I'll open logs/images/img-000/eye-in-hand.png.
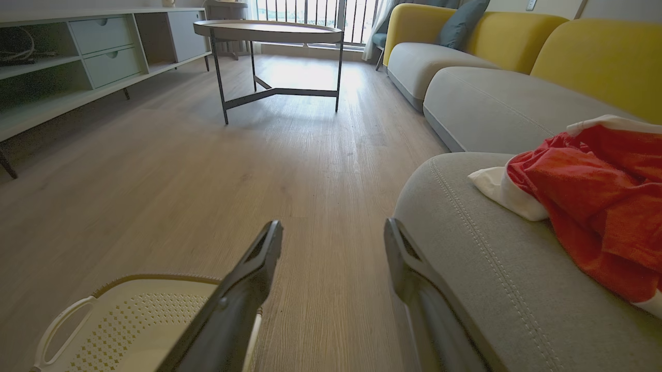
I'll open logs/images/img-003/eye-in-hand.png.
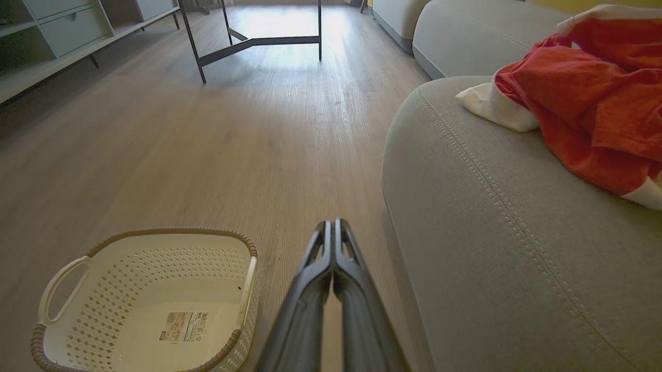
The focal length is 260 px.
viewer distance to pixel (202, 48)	179.4 cm
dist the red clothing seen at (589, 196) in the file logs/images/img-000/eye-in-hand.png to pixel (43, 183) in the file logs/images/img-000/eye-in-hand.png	151.2 cm
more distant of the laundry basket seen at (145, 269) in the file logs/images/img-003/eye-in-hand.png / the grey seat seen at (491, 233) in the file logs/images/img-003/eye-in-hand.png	The laundry basket
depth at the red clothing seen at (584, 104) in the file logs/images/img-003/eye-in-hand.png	23.3 cm
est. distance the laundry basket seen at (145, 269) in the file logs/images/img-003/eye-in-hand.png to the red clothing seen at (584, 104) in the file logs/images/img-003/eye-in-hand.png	70.8 cm
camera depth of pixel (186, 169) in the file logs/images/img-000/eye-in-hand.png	105.6 cm
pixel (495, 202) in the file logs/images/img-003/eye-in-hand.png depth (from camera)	25.9 cm
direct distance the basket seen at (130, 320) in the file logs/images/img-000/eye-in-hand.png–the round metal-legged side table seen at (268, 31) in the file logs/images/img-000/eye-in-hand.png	118.9 cm
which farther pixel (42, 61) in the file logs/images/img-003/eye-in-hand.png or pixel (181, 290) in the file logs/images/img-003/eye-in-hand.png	Pixel (42, 61) in the file logs/images/img-003/eye-in-hand.png
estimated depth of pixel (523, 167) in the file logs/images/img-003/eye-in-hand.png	26.7 cm
